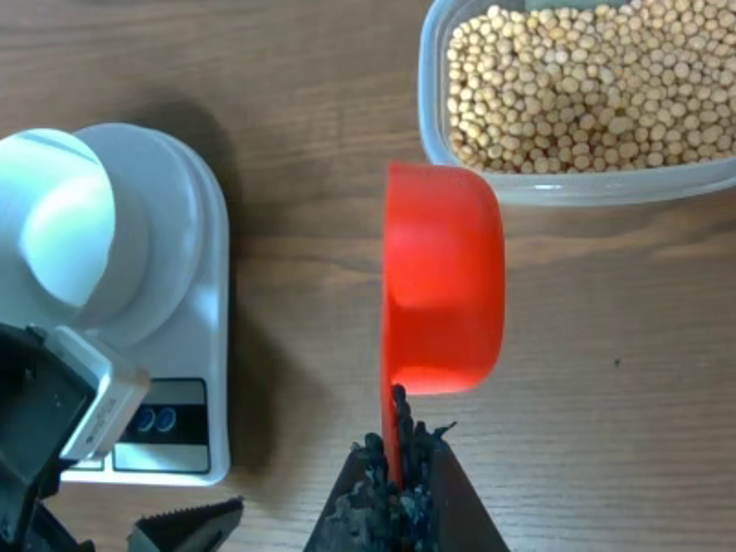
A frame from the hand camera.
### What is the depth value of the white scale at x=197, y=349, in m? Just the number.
0.348

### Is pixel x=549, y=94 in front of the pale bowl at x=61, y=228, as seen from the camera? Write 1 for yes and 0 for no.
1

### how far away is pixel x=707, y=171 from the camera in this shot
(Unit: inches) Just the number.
9.2

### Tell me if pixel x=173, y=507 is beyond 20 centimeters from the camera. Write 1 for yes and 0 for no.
1

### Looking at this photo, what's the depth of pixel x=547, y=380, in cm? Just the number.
31.0

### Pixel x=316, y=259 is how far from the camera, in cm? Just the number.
36.0

